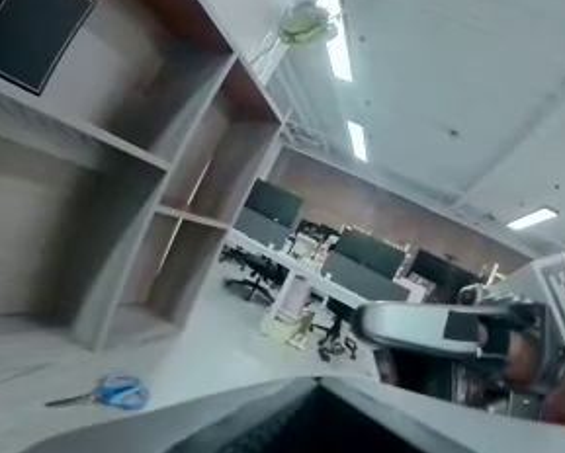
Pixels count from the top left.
Can you estimate how far the spot at pixel (x=85, y=268) is from the spot at pixel (x=517, y=309) (cm)? Tell me briefly.
About 58.0 cm, straight-line.
The spot at pixel (x=550, y=329): less than 34 cm from camera?
Yes.
What is the depth value of the spot at pixel (x=517, y=309) (cm)? Tell me briefly.
Depth: 16.3 cm.
